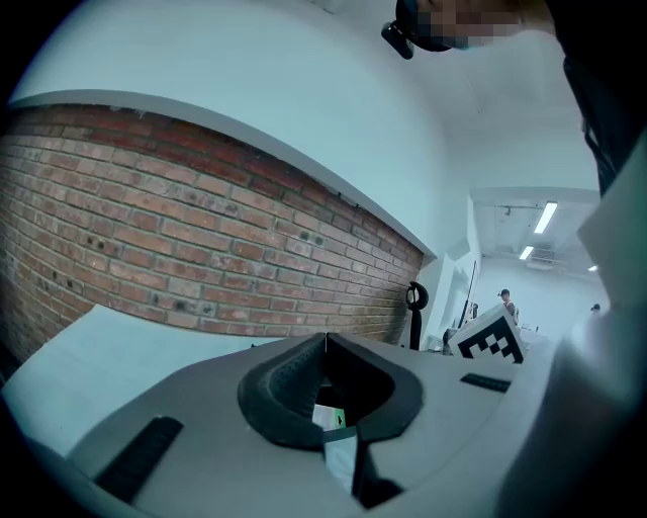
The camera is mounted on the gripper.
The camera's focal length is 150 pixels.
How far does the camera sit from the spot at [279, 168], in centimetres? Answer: 51.1 cm
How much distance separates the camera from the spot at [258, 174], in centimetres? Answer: 47.5 cm
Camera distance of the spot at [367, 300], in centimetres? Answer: 86.6 cm
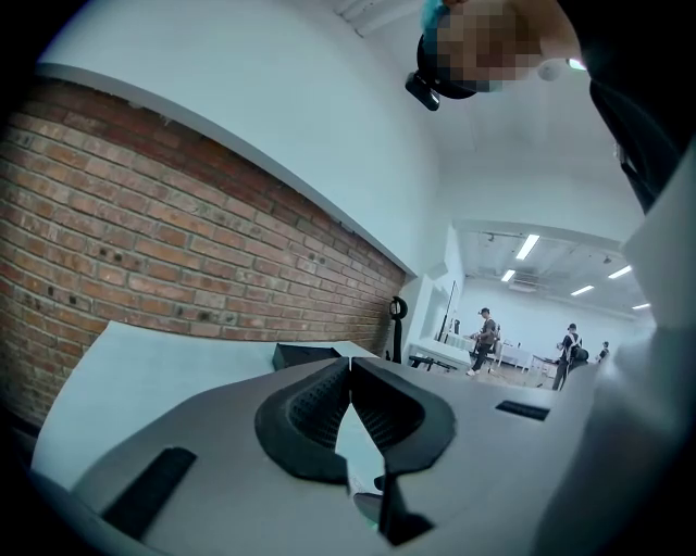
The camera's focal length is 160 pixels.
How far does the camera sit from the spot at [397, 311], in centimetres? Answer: 130.4 cm
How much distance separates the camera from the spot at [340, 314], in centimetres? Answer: 100.4 cm
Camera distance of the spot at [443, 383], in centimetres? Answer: 7.1 cm
